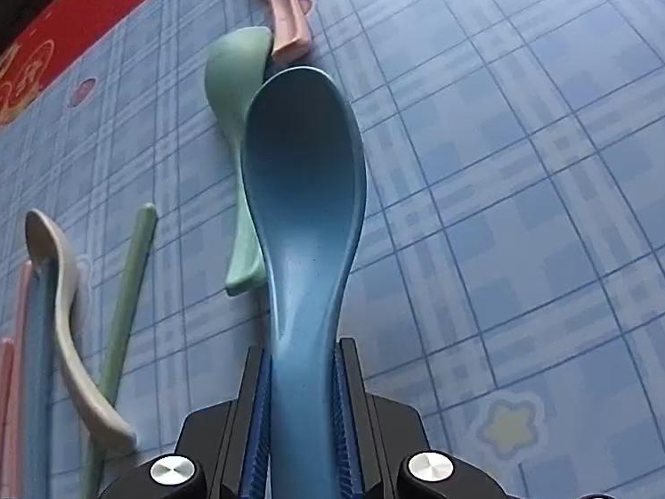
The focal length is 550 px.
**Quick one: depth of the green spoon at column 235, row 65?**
~22.4 cm

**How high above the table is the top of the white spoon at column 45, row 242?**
~2.3 cm

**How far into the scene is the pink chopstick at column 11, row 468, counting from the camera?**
~22.8 cm

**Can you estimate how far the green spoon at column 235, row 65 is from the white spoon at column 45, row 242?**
~12.9 cm

